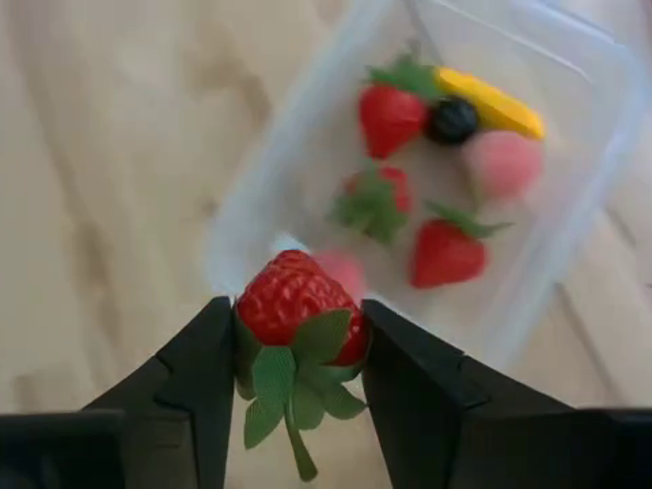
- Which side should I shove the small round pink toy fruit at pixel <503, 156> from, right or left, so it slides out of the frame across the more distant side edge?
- Right
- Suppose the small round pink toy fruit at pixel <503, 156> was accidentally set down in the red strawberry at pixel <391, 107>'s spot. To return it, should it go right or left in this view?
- Right
